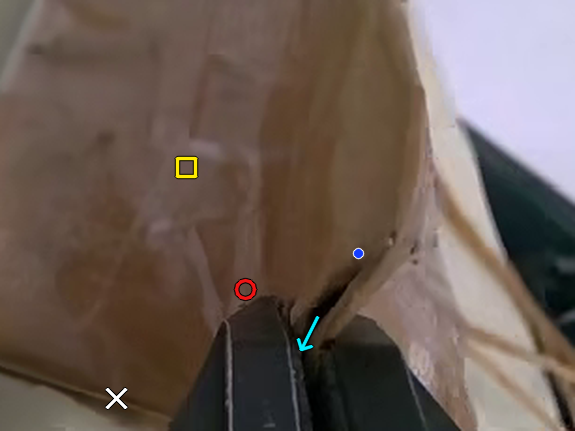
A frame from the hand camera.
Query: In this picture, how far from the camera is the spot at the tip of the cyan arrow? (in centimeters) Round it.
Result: Roughly 8 cm.
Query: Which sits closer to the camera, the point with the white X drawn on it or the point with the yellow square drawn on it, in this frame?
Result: The nearer one is the point with the white X drawn on it.
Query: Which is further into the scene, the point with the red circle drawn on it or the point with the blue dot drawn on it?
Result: It's the point with the red circle drawn on it.
